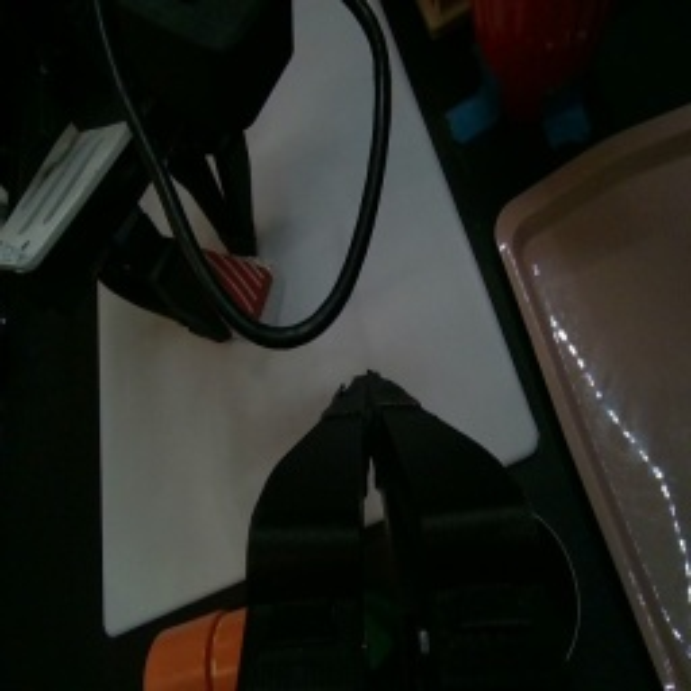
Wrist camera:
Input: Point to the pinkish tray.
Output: [616, 325]
